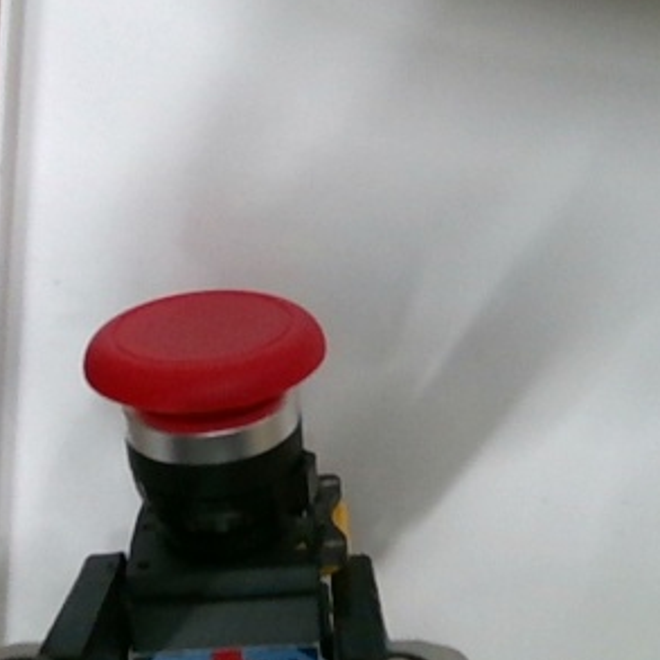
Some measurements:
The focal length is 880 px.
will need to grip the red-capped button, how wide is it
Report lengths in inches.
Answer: Around 1.5 in
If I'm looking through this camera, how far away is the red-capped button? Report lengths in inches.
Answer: Around 5.2 in
